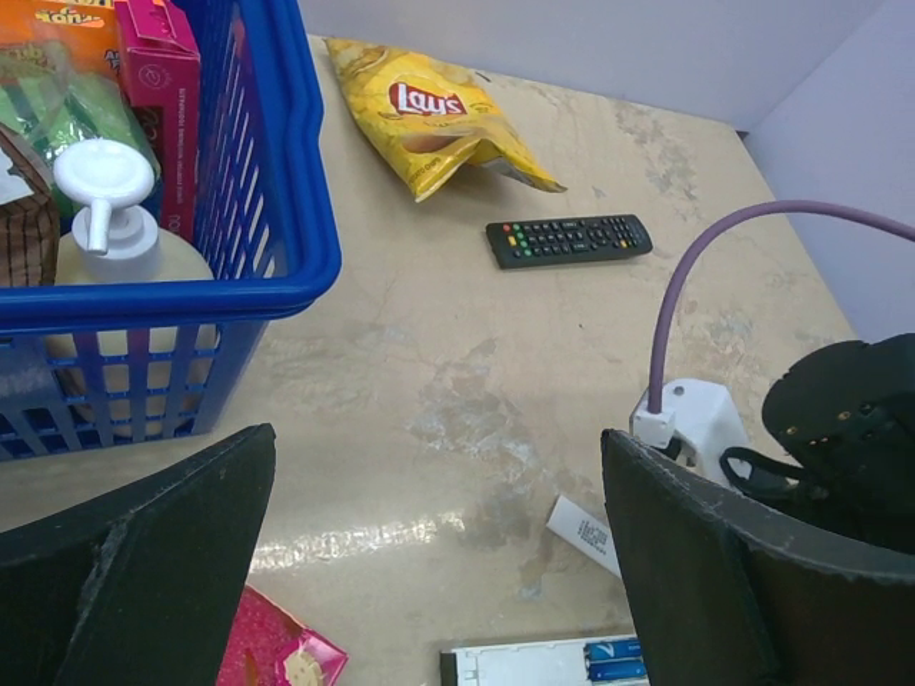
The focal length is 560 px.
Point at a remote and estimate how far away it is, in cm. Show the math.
Pixel: (618, 236)
Edge pixels: (567, 218), (571, 264)
Size in pixels = √((571 - 567)² + (264 - 218)²) = 46 px
True size ≈ 4.7 cm
Distance = focal length × true size / size in pixels = 560 × 4.7 / 46 = 57.2 cm
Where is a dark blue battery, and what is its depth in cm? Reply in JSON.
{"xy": [598, 650], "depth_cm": 35.8}
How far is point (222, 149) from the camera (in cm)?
30.6
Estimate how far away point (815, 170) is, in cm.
79.7
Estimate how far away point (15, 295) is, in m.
0.151
